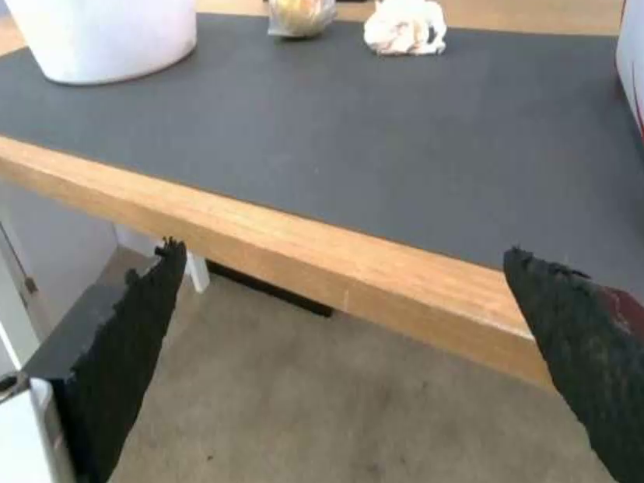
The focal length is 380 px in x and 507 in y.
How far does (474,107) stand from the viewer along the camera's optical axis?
0.346 m

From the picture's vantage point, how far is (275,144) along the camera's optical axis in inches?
12.51

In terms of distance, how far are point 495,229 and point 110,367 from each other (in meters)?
0.211

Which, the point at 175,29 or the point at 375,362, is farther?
the point at 375,362

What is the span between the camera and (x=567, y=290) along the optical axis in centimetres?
9.6

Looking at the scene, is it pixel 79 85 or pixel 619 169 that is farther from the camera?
pixel 79 85

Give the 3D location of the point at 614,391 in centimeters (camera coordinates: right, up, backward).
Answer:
(6.4, -2.5, -8.3)

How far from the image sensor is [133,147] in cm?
32.6

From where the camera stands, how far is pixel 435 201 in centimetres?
25.0

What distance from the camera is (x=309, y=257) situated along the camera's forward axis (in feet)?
0.730

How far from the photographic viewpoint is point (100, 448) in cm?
7.9

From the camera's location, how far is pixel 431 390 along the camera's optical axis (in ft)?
3.271

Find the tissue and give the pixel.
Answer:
(404, 26)

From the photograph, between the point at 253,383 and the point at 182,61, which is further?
the point at 253,383

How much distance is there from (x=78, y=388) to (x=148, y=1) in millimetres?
431

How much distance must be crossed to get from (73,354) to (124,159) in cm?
27.1

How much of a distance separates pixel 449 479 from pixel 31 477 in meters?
0.932

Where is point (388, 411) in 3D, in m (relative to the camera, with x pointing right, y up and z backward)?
(0.170, -0.326, -0.963)
